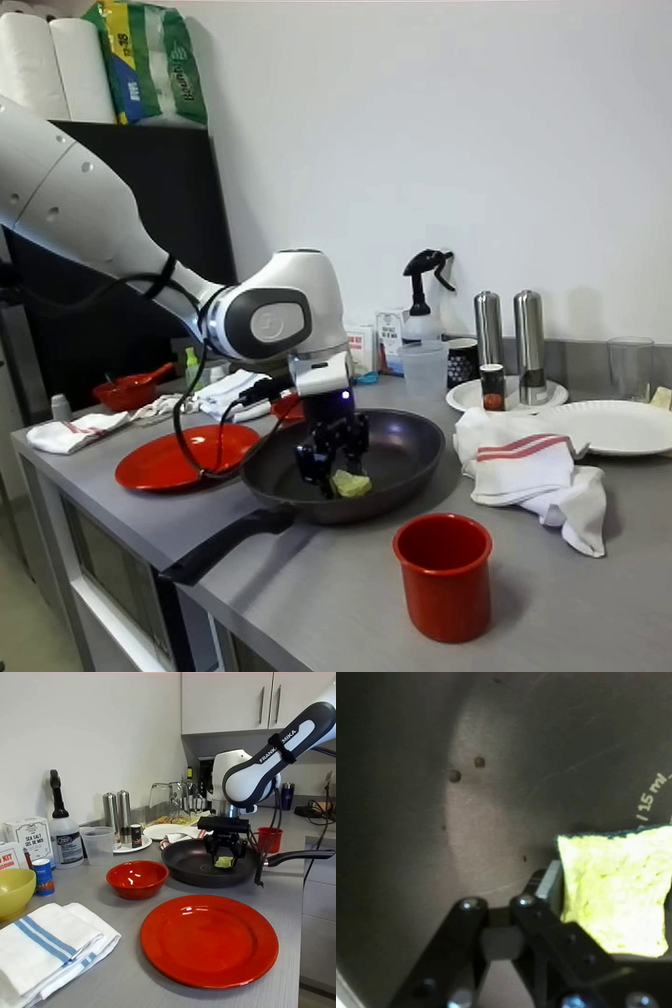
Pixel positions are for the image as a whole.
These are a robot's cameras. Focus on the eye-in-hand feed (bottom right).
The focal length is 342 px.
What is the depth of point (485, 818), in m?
0.159
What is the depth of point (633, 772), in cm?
15.0
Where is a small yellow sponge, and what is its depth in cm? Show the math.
Location: (621, 895)
Endpoints: (564, 897), (669, 890)
Size in pixels = sqrt((669 - 564)^2 + (897 - 890)^2) = 105 px
True size ≈ 4.6 cm
Depth = focal length * true size / size in pixels = 342 * 4.6 / 105 = 15.0 cm
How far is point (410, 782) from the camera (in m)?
0.152
